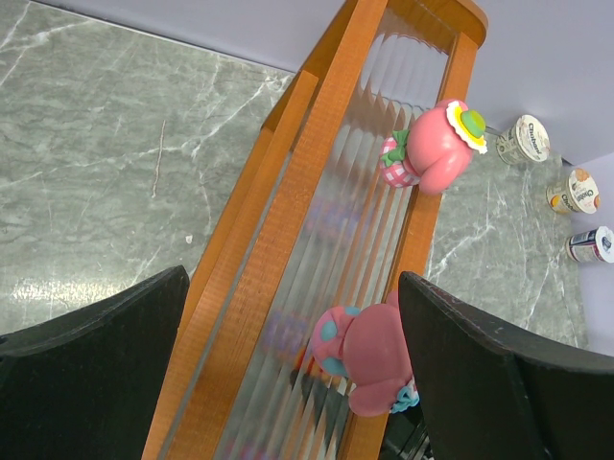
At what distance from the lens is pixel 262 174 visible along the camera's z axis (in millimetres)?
350

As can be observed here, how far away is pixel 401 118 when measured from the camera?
268mm

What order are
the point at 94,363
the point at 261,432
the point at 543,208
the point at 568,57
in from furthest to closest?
the point at 543,208 → the point at 568,57 → the point at 261,432 → the point at 94,363

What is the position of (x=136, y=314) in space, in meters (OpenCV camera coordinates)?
(-0.048, 0.024, 0.107)

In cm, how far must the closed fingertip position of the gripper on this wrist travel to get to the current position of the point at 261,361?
6.6

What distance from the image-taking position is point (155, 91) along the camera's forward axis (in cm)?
48.7

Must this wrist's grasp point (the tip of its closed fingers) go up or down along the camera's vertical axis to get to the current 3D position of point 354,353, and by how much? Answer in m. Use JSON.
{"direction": "down", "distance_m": 0.036}

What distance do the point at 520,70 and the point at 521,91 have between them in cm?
6.5

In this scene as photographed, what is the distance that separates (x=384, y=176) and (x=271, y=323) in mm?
119

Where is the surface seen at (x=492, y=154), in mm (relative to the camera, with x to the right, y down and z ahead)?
(367, -153, 734)

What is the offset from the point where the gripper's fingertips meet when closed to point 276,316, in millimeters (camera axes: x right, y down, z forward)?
(-10, 27, 51)

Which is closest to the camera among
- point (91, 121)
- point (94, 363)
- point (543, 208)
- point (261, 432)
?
point (94, 363)

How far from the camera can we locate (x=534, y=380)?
2.37 inches

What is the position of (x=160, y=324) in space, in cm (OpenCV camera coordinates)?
(-4.8, 3.1, 12.4)

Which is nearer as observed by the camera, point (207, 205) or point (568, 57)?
point (207, 205)

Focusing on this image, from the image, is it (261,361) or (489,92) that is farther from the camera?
(489,92)

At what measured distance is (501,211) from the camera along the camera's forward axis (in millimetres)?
712

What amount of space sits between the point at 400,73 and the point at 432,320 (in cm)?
22.0

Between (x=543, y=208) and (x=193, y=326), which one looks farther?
(x=543, y=208)

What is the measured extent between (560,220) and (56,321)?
91.5 centimetres

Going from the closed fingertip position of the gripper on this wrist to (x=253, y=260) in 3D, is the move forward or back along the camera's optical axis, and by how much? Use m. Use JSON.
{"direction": "forward", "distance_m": 0.043}

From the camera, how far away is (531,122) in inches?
28.07

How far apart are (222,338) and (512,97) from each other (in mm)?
699

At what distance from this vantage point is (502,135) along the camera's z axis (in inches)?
29.04

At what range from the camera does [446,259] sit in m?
0.632

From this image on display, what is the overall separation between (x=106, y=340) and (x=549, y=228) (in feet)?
2.840

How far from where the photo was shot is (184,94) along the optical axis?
1.647 feet
